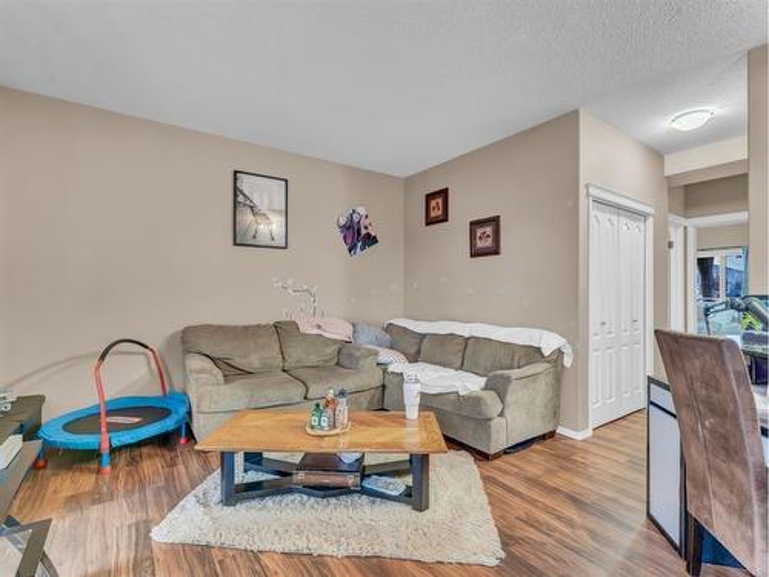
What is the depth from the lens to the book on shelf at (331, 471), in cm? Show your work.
Edges: (293, 471), (361, 472)
Physical size across the line of sight: about 38.4 cm
Apparent size = sqrt((361 - 293)^2 + (472 - 471)^2) = 68 px
Focal length: about 370 px
Depth = focal length * physical size / apparent size = 370 * 38.4 / 68 = 208.9 cm
